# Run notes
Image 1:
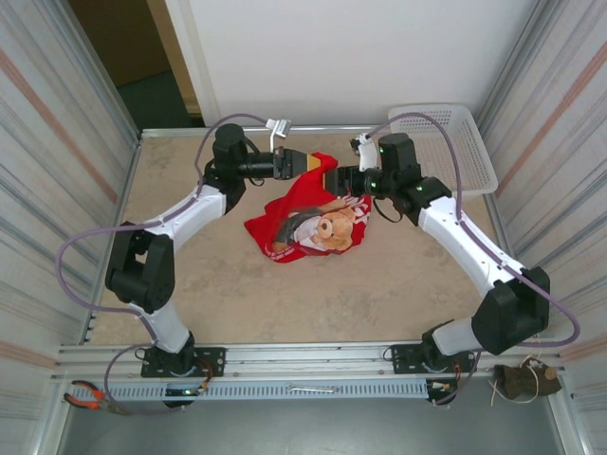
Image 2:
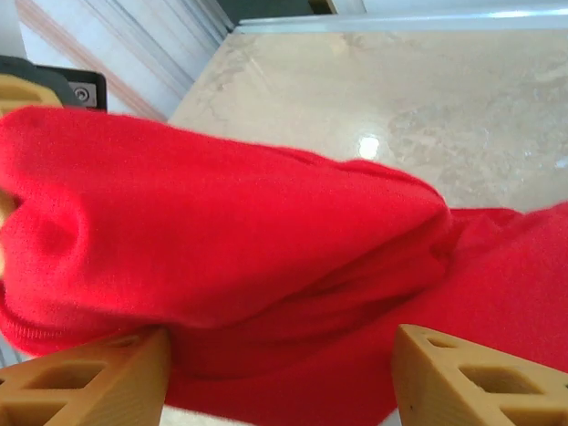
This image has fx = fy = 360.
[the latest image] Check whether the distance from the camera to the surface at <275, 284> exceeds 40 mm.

yes

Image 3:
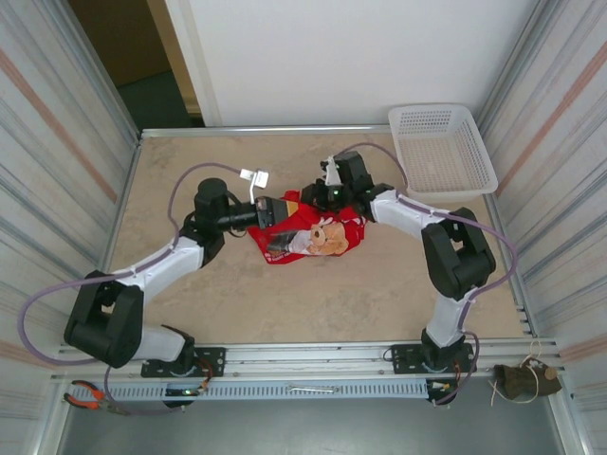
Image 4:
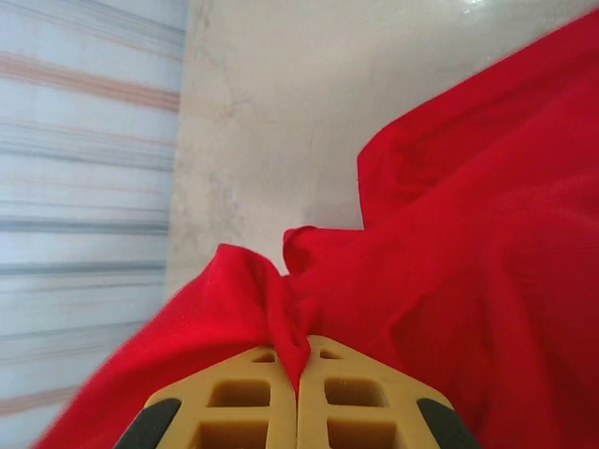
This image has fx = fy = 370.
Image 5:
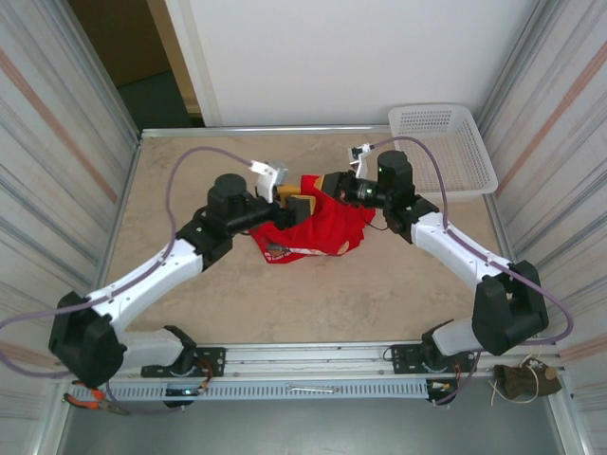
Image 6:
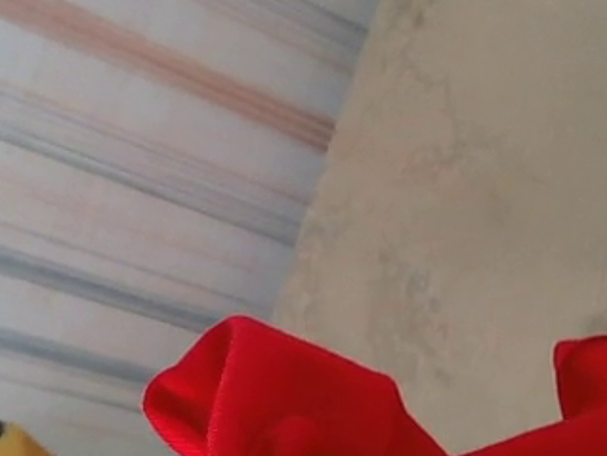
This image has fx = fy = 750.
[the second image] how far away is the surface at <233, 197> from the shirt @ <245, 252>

roughly 12 mm

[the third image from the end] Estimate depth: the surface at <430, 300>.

roughly 170 mm

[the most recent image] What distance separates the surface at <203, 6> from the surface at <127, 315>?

roughly 311 mm

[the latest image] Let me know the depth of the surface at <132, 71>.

roughly 714 mm

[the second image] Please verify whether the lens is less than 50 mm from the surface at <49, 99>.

no

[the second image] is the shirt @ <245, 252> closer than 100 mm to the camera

yes

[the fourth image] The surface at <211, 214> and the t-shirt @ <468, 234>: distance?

roughly 351 mm

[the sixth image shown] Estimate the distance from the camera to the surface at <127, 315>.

roughly 733 mm

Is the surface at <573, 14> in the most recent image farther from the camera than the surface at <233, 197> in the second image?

yes

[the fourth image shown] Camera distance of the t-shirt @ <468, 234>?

roughly 166 mm

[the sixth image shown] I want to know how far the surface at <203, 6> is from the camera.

roughly 735 mm

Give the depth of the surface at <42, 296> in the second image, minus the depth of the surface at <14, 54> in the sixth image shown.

-602 mm

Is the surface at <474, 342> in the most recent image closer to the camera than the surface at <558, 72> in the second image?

no

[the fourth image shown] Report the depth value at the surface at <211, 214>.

roughly 464 mm

